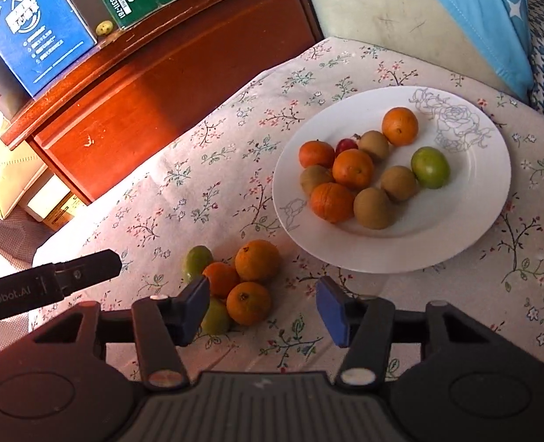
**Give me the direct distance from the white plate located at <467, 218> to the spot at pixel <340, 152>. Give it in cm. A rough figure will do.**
12 cm.

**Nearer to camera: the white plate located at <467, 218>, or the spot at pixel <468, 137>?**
The white plate located at <467, 218>.

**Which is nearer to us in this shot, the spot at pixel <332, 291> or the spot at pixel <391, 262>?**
The spot at pixel <332, 291>.

